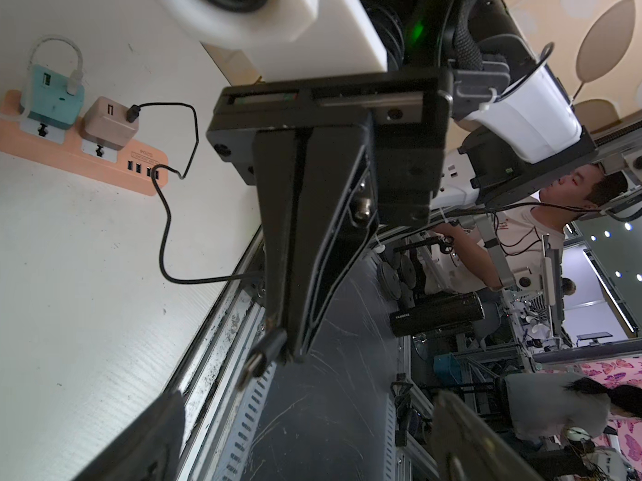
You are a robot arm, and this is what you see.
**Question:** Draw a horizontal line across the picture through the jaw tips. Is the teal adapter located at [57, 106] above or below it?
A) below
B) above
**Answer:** B

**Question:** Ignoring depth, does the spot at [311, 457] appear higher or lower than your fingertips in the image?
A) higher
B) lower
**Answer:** B

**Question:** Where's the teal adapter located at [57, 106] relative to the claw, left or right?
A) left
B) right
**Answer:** A

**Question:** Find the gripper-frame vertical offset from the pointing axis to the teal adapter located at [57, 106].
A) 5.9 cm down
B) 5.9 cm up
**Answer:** B

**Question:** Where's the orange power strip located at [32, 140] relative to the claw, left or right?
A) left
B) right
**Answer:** A

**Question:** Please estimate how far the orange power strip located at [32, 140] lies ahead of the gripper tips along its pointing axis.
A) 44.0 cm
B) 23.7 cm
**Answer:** B

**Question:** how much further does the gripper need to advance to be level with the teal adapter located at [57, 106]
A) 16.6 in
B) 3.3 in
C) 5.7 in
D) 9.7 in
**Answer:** D

